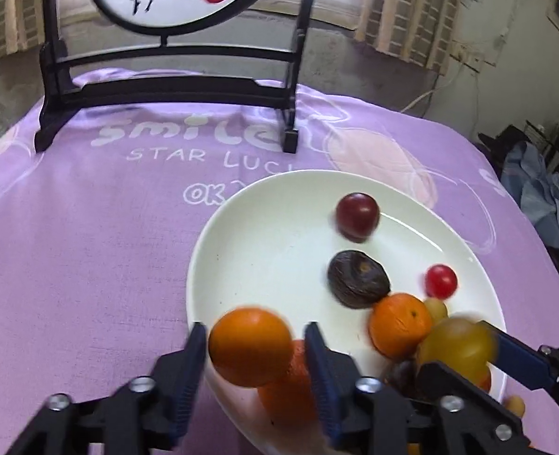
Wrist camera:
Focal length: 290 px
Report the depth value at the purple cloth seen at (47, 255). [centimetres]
18
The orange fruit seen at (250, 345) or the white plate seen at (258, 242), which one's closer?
orange fruit
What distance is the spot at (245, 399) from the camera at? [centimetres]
12
